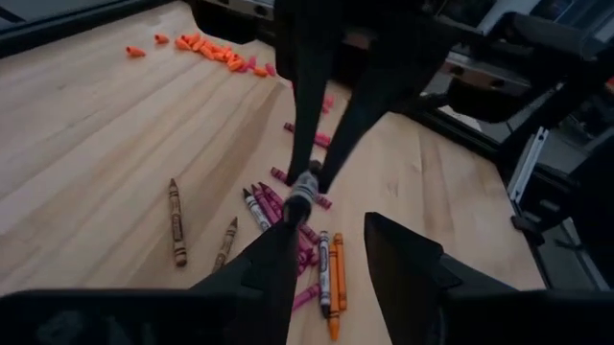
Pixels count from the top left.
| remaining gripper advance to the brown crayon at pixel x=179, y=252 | 12 centimeters |
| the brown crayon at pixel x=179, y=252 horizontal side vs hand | left |
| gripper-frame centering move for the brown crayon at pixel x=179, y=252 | left 12 centimeters and down 9 centimeters |
